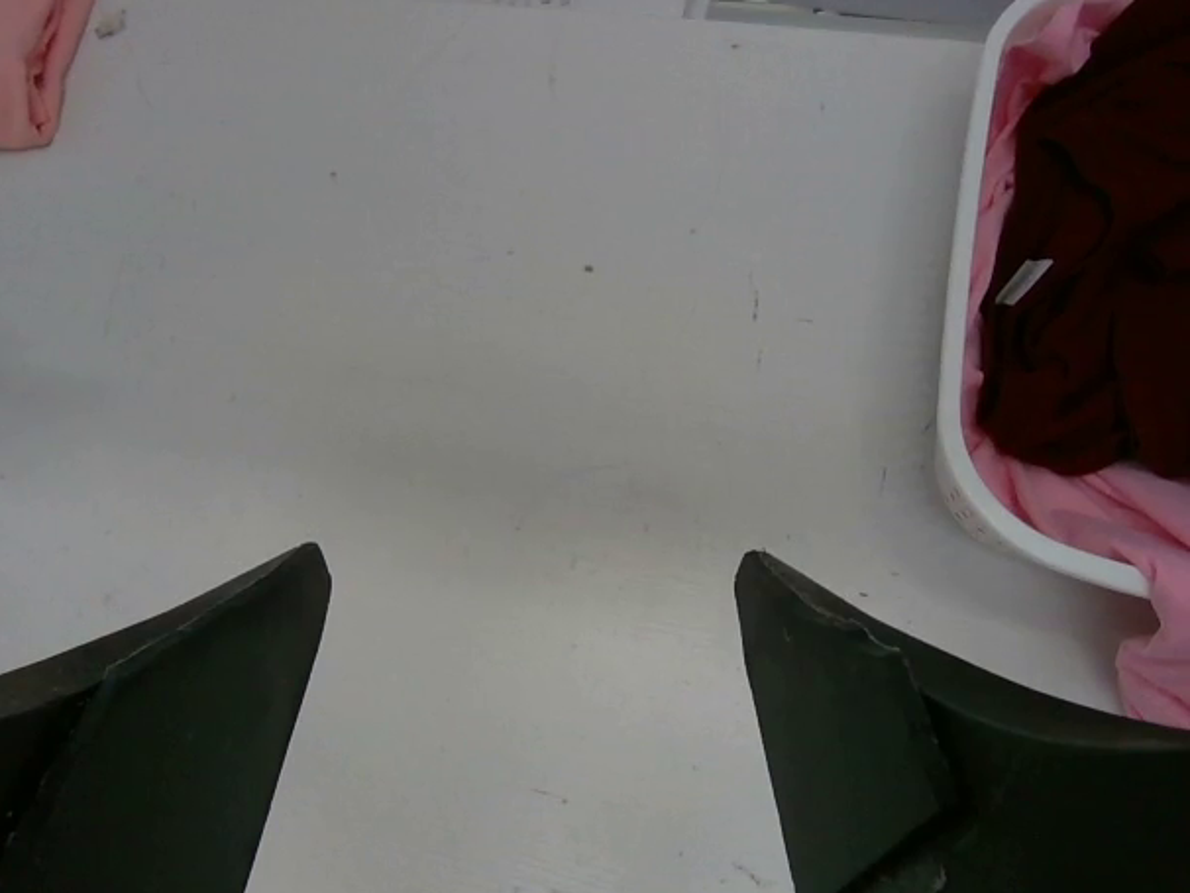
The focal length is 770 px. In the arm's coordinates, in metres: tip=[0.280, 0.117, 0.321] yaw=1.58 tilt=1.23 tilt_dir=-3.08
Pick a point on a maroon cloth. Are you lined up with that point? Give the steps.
Maroon cloth: pixel (1086, 358)
Where the gripper would land if lowered vertically: (623, 688)
Gap right in the image ~ 0.259 m
Gap up in the image ~ 0.172 m
Image right, in the arm's axes = (cos(yaw), sin(yaw)) = (cos(1.58), sin(1.58)) = (-0.009, 1.000)
Image up, in the arm's axes = (-sin(yaw), cos(yaw)) = (-1.000, -0.009)
Move = gap right * image right + gap up * image up = 0.259 * (-0.009, 1.000) + 0.172 * (-1.000, -0.009) = (-0.174, 0.257) m
Goal = tip + move = (0.280, 0.117) + (-0.174, 0.257) = (0.106, 0.374) m
Distance to move = sqrt((-0.174)**2 + 0.257**2) = 0.310 m
Lined up (within 0.02 m)? 0.310 >= 0.02, so no
